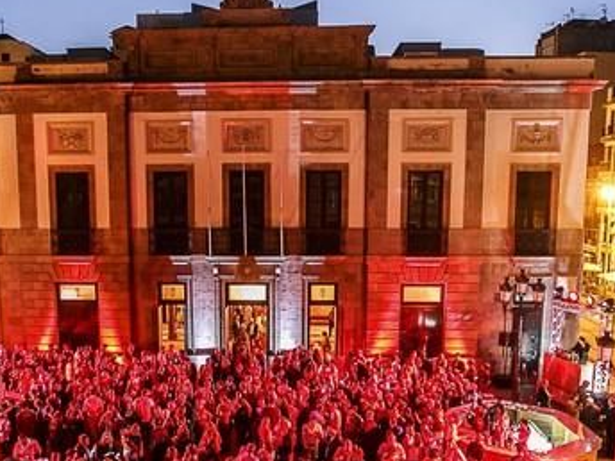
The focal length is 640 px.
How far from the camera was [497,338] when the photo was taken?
2302 centimetres

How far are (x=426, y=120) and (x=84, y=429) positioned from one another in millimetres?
15161

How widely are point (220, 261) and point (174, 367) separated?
5546 millimetres

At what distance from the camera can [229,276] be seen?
22550 millimetres

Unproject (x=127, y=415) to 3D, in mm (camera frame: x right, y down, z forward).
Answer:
(-4223, 4338, 14450)

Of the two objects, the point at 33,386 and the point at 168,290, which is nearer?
the point at 33,386

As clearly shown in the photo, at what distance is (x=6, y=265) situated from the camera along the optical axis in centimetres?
2250

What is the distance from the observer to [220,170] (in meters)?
22.7

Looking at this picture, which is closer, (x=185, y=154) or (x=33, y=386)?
(x=33, y=386)

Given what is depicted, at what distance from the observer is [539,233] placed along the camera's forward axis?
23.0 metres

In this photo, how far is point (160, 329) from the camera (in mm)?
22895

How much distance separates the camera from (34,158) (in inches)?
880

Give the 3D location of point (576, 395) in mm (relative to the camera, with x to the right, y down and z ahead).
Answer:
(8079, 5022, 19623)

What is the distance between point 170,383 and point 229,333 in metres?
6.55

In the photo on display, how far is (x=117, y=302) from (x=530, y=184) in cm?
1533

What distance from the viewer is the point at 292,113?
885 inches

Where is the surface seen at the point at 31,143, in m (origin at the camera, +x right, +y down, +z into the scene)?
(-9.90, -3.09, 22.31)

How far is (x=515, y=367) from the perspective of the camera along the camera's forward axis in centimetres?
2109

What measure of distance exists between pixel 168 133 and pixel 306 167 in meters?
5.04

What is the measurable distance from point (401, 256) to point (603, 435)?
8.42 meters

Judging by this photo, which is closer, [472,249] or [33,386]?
[33,386]
